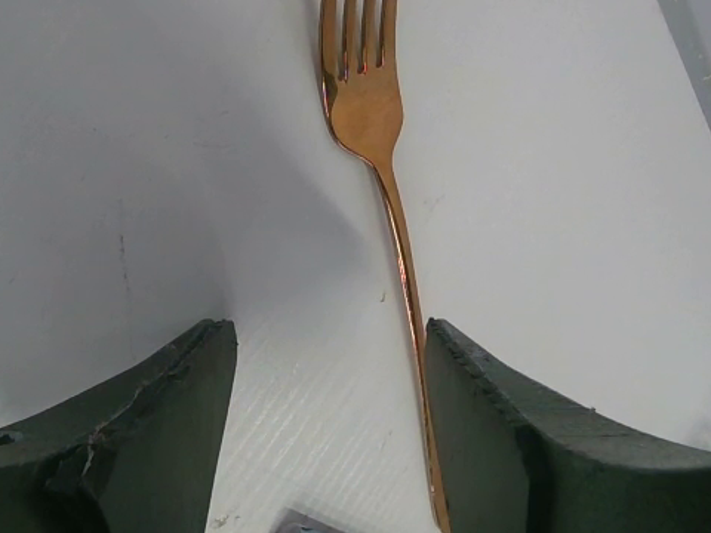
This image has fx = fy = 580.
Comparing how far pixel (x=464, y=70) and pixel (x=539, y=259) are from the camera, the nearer is pixel (x=464, y=70).
The distance from the camera to pixel (x=489, y=173) minus the distance to pixel (x=243, y=292) comes out to 3.7 centimeters.
A string stretched from pixel (x=539, y=259) to pixel (x=489, y=173) would measure 4.5 centimeters.
Going straight from pixel (x=243, y=292) to pixel (x=6, y=40) covers 7.7 centimeters.
The range from the camera to pixel (x=568, y=335) is 23.9 centimeters.
The camera is separated from pixel (x=6, y=40) by 10.8 centimeters.
